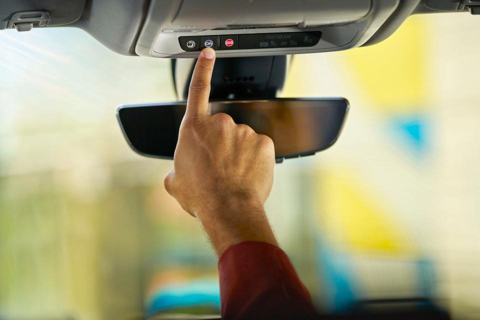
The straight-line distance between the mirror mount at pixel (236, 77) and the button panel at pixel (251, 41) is 158 mm.
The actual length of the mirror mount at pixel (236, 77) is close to 139 mm.
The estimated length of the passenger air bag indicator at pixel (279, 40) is 80 mm.
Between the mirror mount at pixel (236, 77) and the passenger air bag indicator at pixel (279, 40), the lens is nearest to the passenger air bag indicator.
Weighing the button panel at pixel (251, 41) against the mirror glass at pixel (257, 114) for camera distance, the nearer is the button panel.
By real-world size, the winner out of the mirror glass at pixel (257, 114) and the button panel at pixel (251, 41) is the mirror glass.
